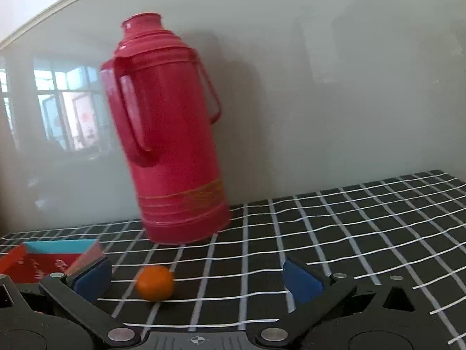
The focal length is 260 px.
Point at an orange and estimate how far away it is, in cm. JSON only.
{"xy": [155, 283], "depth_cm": 26.0}
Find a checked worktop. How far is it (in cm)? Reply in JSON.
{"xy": [356, 220], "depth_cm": 32.7}
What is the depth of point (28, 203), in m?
0.623
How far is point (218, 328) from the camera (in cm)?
21.7
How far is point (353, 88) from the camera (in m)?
0.408
